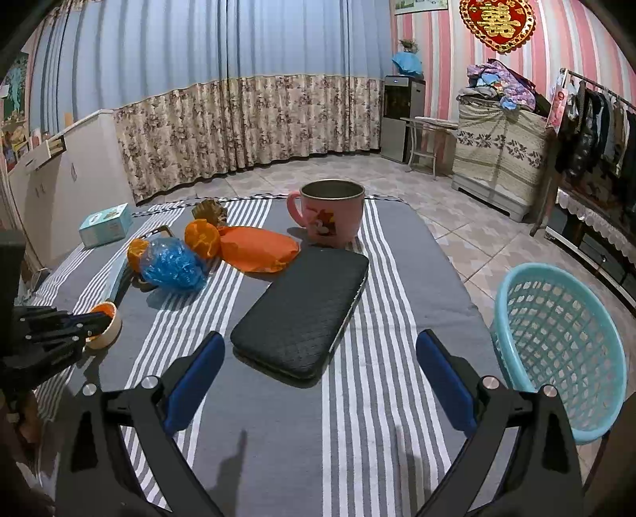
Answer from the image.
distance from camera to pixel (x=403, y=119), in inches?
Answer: Somewhere near 84.2 in.
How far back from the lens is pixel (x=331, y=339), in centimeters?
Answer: It's about 18.7 cm away.
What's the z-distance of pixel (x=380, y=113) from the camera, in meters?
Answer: Estimated at 2.494 m.
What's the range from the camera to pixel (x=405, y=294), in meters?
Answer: Estimated at 0.241 m.
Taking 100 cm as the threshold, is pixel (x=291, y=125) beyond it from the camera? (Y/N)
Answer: Y.
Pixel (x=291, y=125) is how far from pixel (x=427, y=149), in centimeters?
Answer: Just about 143.0 cm.
